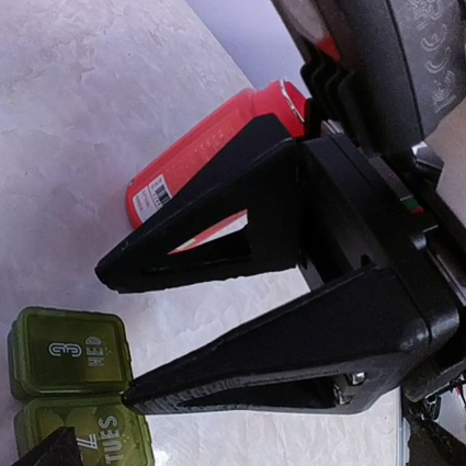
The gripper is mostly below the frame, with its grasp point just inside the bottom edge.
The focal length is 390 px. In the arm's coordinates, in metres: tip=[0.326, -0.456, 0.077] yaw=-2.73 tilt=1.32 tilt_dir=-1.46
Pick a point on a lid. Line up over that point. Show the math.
Lid: pixel (65, 351)
Spot straight below the gripper: (154, 465)
Offset right in the image: about -0.038 m
Offset up in the image: about 0.028 m
Image right, in the arm's axes = (cos(yaw), sin(yaw)) = (cos(-2.73), sin(-2.73)) = (-0.916, -0.400)
Image up, in the arm's axes = (-sin(yaw), cos(yaw)) = (0.400, -0.916)
Move = offset right * image right + offset up * image up = -0.038 * (-0.916, -0.400) + 0.028 * (0.400, -0.916) = (0.046, -0.010) m
Goal = tip + move = (0.326, -0.456) + (0.046, -0.010) = (0.372, -0.466) m
Distance to move = sqrt(0.046^2 + (-0.010)^2) = 0.047 m
Lined up to begin with (within 0.02 m)? 0.047 >= 0.02, so no
